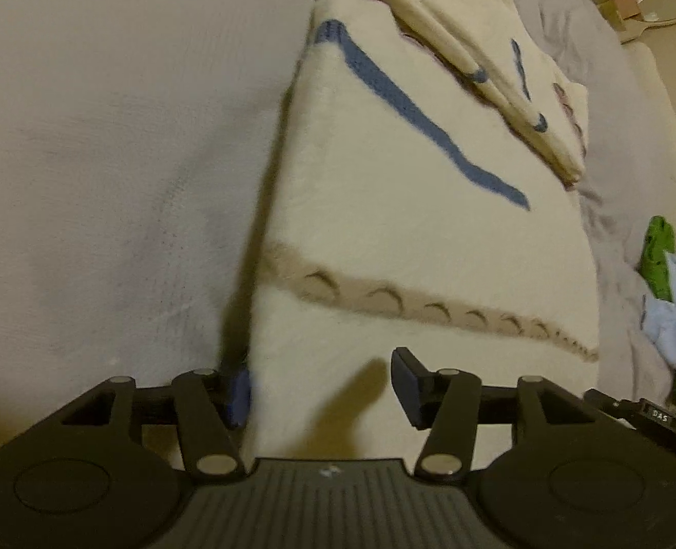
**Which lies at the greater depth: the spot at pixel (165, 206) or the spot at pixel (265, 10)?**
spot at pixel (265, 10)

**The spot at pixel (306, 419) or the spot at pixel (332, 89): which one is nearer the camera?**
spot at pixel (306, 419)

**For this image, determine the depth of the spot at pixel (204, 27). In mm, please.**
139

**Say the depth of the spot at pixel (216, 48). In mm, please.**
142

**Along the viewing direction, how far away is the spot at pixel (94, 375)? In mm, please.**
99

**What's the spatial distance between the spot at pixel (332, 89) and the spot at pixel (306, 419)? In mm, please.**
145

